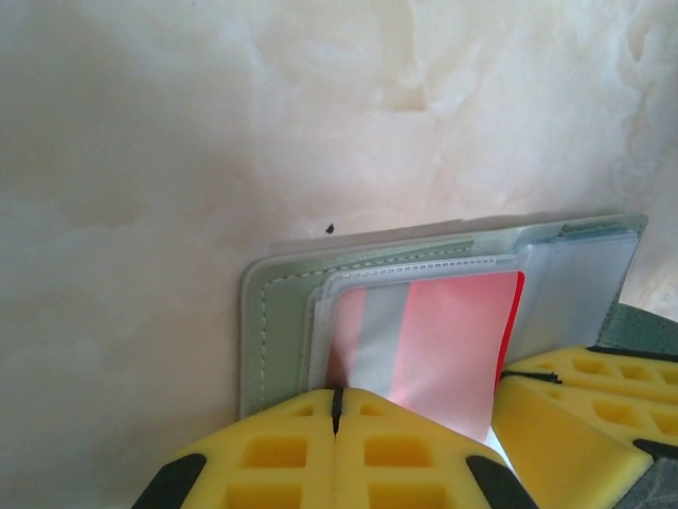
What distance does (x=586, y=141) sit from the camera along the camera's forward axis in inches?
4.76

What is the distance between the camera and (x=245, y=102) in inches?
2.45

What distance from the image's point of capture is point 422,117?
82 mm

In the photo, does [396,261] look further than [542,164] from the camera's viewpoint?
No

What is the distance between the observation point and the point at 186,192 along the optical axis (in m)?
0.06

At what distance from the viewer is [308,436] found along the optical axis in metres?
0.07

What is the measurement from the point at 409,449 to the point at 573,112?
0.321 ft

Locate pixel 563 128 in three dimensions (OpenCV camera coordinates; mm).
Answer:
(63, -35, 112)

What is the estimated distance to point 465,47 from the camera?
0.269ft

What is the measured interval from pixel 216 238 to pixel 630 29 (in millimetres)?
124

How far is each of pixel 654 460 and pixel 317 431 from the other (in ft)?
0.25

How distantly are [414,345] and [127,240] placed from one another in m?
0.07

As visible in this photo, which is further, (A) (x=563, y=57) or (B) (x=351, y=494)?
(A) (x=563, y=57)

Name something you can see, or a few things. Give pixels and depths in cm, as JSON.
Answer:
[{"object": "marble table", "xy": [212, 127], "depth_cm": 6.1}, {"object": "red card", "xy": [456, 339], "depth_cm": 10.6}]

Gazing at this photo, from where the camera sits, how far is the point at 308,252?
0.08m

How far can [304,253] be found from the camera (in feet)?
0.26

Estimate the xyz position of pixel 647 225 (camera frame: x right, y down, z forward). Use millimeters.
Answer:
(134, -14, 175)

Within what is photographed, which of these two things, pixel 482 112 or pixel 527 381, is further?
pixel 527 381
